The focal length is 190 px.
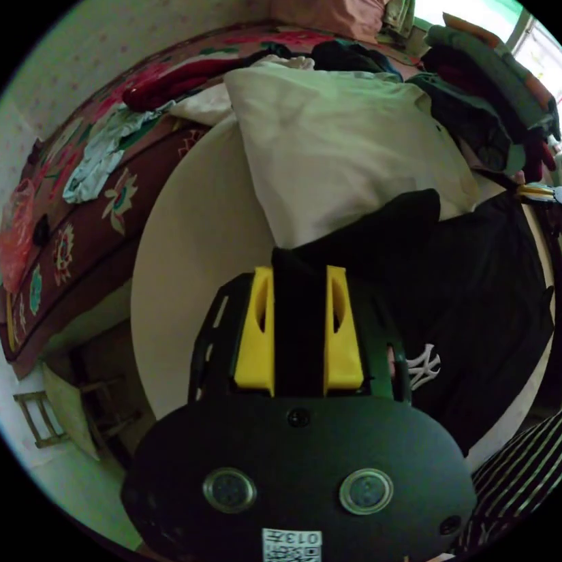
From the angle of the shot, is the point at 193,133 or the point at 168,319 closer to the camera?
the point at 168,319

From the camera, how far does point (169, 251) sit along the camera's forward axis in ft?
0.824

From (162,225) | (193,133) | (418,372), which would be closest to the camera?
(418,372)

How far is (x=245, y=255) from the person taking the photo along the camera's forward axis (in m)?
0.244

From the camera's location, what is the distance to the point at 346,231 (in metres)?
0.168

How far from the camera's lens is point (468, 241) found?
220mm

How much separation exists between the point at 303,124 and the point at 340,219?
109mm

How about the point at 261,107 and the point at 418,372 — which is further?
the point at 418,372

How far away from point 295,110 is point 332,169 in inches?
3.23

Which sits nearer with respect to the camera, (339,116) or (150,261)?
(339,116)

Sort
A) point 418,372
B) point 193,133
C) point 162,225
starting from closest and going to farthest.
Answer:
1. point 418,372
2. point 162,225
3. point 193,133

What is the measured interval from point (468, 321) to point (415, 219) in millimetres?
207

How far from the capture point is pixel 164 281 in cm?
24.5

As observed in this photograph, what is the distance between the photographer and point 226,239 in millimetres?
249

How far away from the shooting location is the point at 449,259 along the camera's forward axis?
0.218m

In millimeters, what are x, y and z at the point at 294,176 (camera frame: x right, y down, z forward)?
(11, -95, 157)

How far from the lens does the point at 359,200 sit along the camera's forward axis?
0.179 m

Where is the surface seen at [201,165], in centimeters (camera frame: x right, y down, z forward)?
(-14.0, -19.2, 27.3)

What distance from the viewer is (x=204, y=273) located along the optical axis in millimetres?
243

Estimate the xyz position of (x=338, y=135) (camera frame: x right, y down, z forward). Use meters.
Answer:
(0.058, -0.154, 0.159)

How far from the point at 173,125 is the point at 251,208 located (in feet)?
1.414

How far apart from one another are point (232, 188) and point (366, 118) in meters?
0.210

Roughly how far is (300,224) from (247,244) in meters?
0.102
